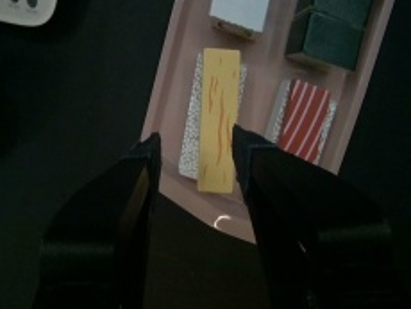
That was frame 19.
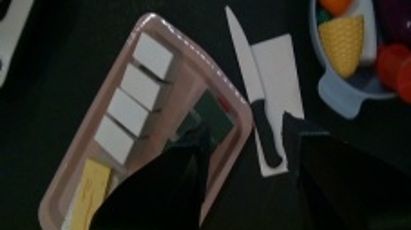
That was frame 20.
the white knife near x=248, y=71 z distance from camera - 29.6 cm
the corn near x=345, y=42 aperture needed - 3.0 cm
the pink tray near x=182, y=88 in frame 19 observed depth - 22.9 cm
